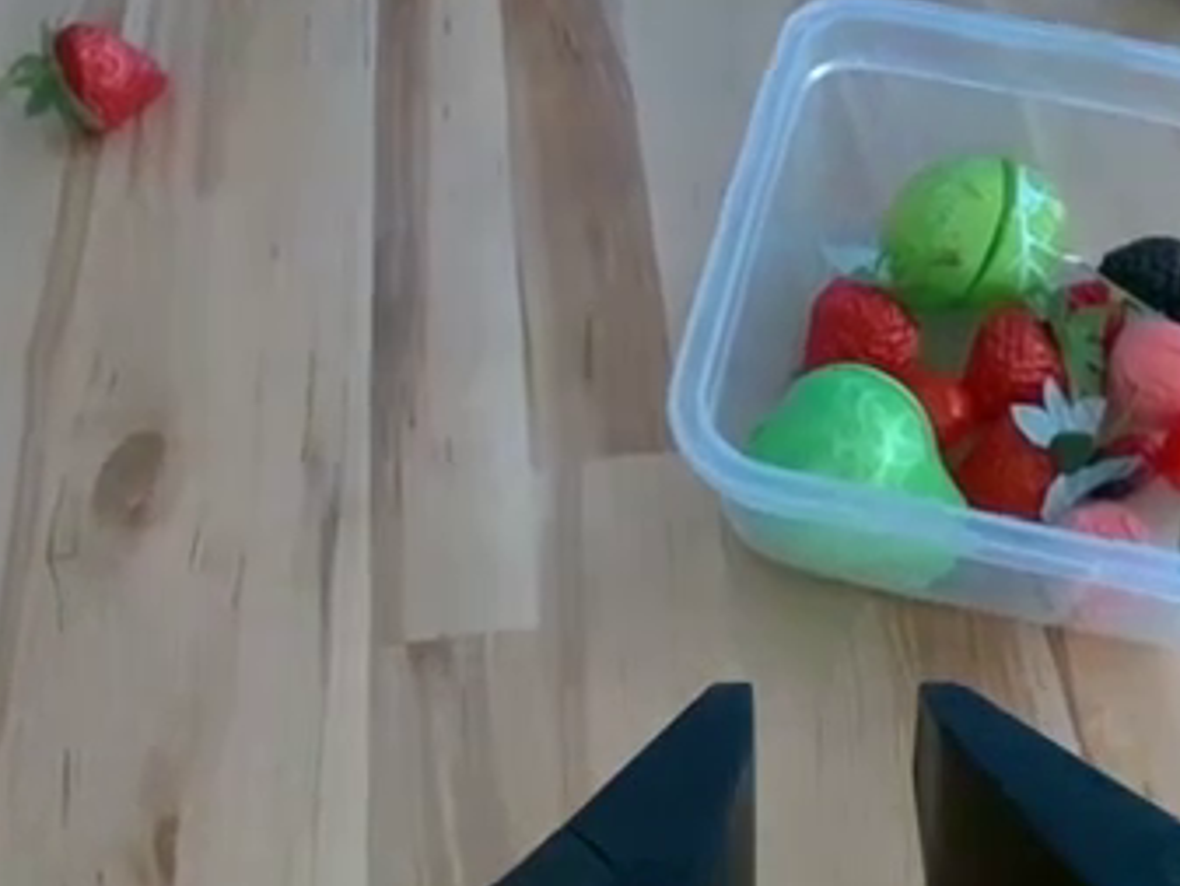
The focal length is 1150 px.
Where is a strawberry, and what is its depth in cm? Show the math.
Position in the image: (85, 78)
Endpoints: (43, 45), (127, 119)
Apparent size = sqrt((127 - 43)**2 + (119 - 45)**2) = 112 px
Physical size ~ 3.3 cm
Distance = focal length * physical size / apparent size = 1150 * 3.3 / 112 = 33.9 cm
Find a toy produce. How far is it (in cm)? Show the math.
Position in the image: (975, 218)
Endpoints: (884, 234), (1066, 234)
Apparent size = 1066 - 884 = 182 px
Physical size ~ 5.2 cm
Distance = focal length * physical size / apparent size = 1150 * 5.2 / 182 = 32.9 cm
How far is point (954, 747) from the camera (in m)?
0.09
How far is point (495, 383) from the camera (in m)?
0.32
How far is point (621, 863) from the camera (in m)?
0.07
